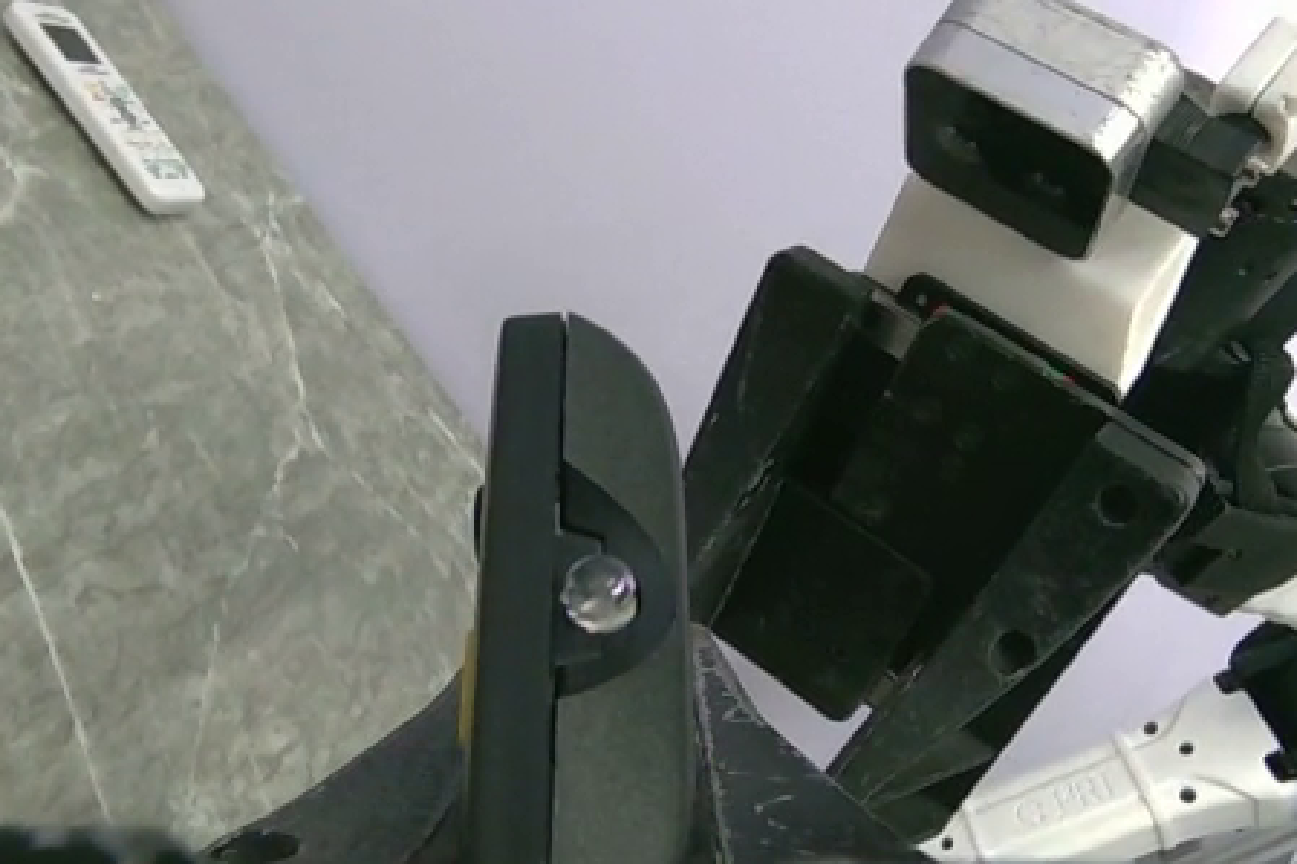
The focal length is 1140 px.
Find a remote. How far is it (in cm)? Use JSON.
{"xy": [64, 53], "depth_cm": 61.4}
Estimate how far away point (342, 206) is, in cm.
83.7
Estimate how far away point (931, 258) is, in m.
0.223
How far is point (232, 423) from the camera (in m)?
0.590
